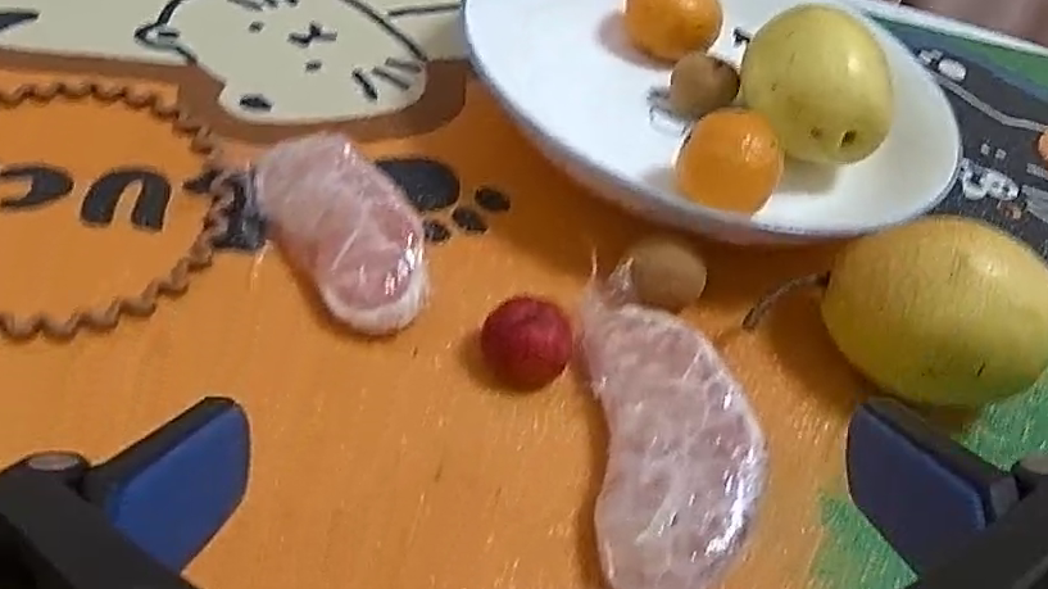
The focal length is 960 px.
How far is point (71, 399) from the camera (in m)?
0.241
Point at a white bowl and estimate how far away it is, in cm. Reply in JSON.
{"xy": [543, 10], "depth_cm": 41.0}
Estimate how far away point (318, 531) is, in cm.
23.0
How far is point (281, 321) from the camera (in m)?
0.280
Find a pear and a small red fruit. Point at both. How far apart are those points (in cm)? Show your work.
Pear: at (813, 75), depth ≈ 35.1 cm
Small red fruit: at (529, 335), depth ≈ 27.3 cm
Difference across the image ≈ 13.6 cm
Depth difference = 35.1 − 27.3 = 7.8 cm
Distance = √(difference across the image² + depth difference²) = √(13.6² + 7.8²) = 15.7 cm
